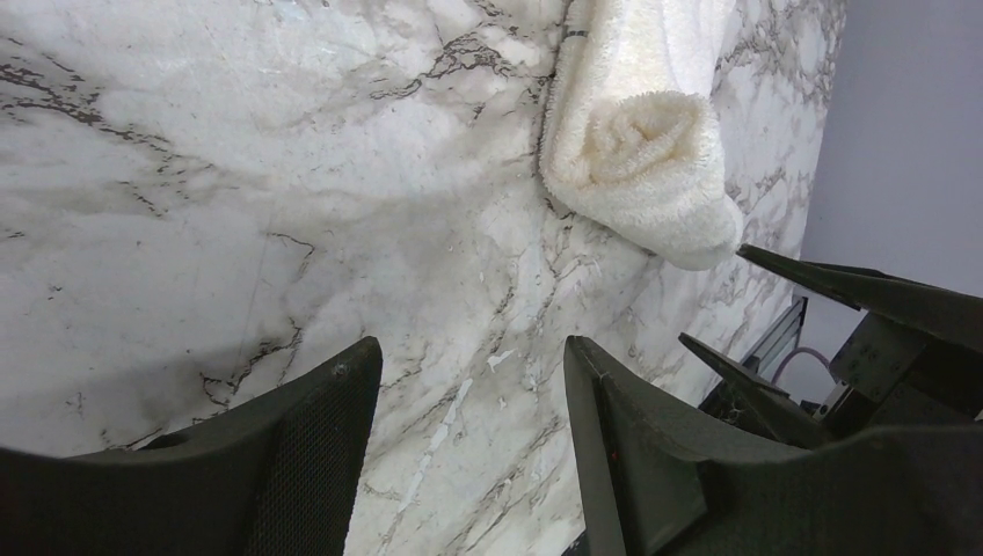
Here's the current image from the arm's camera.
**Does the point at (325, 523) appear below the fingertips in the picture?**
Yes.

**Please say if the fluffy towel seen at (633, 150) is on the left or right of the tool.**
Easy: right.

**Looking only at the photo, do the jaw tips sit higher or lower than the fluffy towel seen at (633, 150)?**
The jaw tips are lower in the photo.

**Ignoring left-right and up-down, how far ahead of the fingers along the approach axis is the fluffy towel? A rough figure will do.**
10 centimetres or so.

